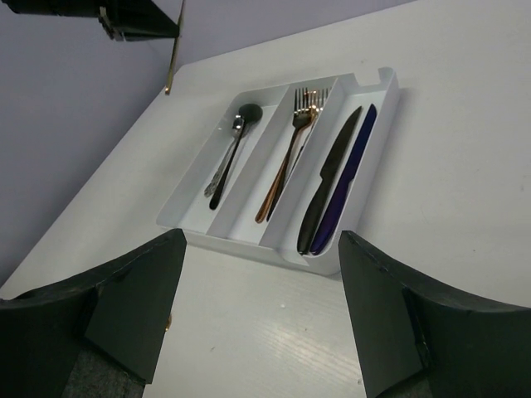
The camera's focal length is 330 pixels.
hmm, the dark blue knife at 330,219... left of my hand or right? -> right
What's the fingertip-to-target distance if the target is the black knife at 310,221, in inches? No need to be exact. Say it as you would aloud. -> eight inches
What is the distance between the camera and the tray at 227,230, in inches? No need to be exact. Say it as you would aloud. -> sixteen inches
